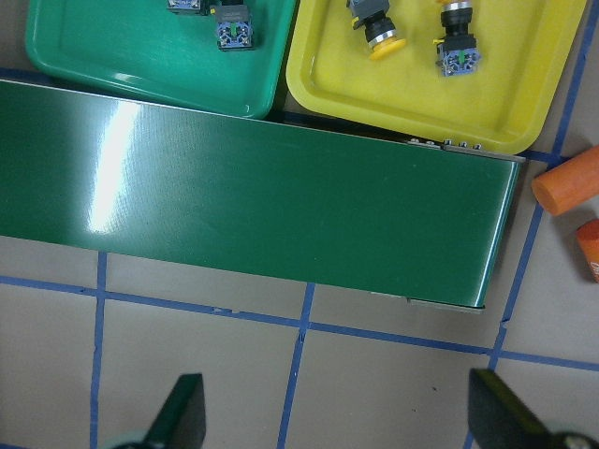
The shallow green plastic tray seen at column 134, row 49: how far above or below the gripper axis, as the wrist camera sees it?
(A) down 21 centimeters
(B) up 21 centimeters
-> B
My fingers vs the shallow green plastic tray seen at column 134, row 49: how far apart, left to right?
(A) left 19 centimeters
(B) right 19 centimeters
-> A
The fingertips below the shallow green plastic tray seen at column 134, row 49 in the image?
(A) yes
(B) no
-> A
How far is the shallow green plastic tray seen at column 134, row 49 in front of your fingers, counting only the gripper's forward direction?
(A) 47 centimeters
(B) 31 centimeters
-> B
